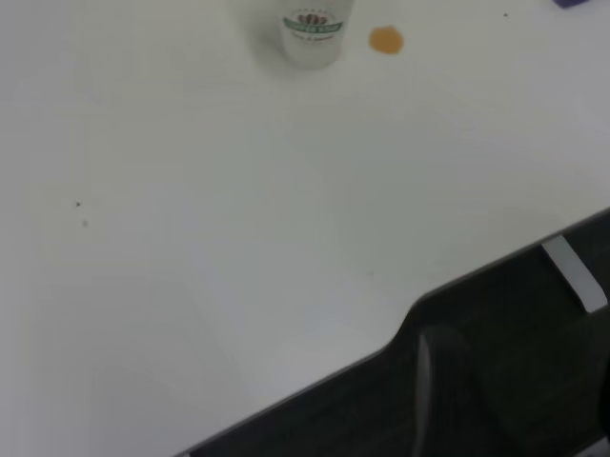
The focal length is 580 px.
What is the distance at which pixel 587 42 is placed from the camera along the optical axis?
63.4 centimetres

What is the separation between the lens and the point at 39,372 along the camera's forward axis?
45.6cm

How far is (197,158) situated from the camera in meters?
0.55

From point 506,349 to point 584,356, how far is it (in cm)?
17.2

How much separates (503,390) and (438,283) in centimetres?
86.4

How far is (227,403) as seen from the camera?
450mm

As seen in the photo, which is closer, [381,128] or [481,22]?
[381,128]

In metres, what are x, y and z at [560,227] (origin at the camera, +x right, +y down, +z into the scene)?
(0.226, -0.008, 0.533)

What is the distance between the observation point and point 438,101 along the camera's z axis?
590 mm

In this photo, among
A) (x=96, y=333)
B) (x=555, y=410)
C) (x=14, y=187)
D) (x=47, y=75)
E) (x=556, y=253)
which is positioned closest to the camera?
(x=96, y=333)

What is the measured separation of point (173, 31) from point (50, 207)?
0.752 feet

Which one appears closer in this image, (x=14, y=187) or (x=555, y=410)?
(x=14, y=187)

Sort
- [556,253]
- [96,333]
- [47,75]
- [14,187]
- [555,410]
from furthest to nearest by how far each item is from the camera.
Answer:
[556,253] > [555,410] > [47,75] > [14,187] > [96,333]

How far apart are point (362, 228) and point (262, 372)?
15.6 cm

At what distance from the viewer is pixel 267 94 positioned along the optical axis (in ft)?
1.92

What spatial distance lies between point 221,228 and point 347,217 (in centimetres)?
11.3

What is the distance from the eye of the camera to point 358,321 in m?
0.48

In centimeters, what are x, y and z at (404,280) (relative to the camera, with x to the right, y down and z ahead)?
(8.0, 3.9, 50.1)

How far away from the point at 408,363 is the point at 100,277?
91.4cm

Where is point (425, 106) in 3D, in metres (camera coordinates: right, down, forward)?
(0.114, -0.130, 0.587)

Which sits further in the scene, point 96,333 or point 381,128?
point 381,128

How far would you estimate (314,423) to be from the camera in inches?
48.00

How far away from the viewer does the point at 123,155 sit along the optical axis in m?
0.55
